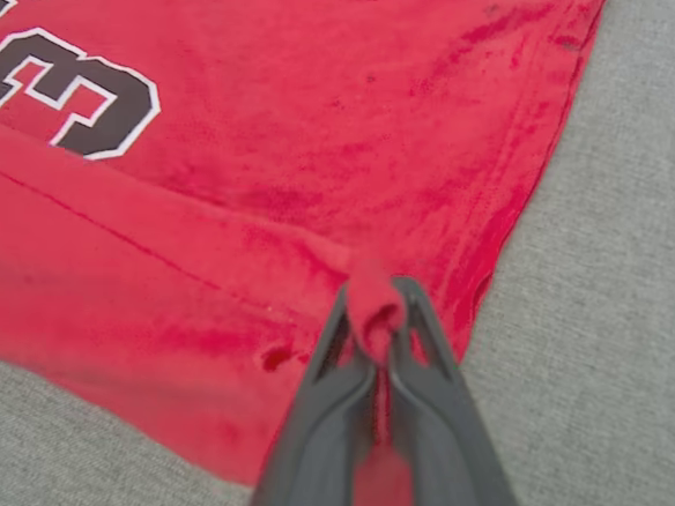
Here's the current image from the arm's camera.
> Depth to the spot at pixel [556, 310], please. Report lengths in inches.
7.2 in
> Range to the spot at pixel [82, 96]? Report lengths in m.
0.229 m
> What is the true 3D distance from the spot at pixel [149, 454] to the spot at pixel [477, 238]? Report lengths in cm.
12.4 cm
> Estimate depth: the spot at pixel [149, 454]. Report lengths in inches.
6.8 in
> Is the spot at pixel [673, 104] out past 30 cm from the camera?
no
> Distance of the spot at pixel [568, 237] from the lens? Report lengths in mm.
193 mm
